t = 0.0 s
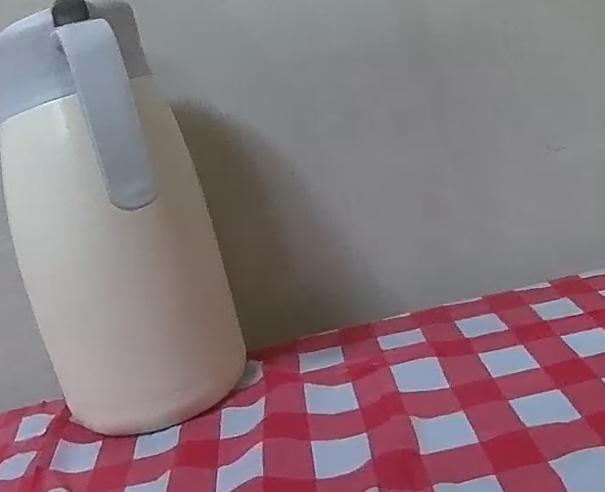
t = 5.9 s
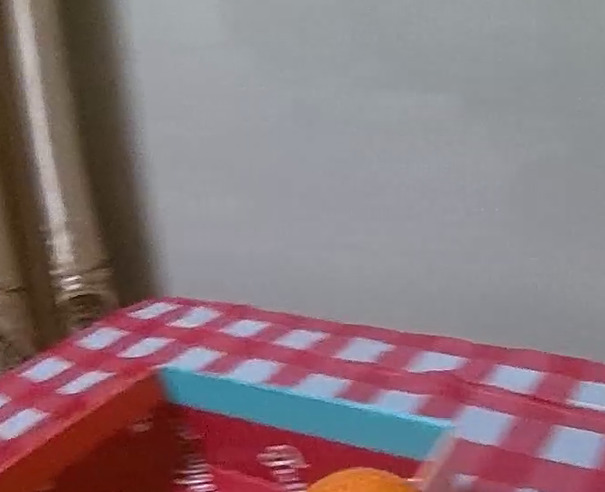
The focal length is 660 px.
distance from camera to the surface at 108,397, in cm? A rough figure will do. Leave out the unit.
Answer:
32
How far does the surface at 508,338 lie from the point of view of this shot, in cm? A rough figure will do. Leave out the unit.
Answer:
50
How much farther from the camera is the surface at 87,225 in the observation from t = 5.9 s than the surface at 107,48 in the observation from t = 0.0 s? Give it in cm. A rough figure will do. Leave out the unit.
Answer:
35
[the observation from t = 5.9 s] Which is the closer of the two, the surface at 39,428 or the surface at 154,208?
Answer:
surface at 39,428
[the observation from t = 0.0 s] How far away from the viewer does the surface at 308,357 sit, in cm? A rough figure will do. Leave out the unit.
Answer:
45
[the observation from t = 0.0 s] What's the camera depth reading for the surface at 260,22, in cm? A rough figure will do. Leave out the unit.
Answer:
49
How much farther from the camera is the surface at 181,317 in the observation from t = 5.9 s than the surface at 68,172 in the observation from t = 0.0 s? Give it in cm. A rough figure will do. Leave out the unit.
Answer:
21
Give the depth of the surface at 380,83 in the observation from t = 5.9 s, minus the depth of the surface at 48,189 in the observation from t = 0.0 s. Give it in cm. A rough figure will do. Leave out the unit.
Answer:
14
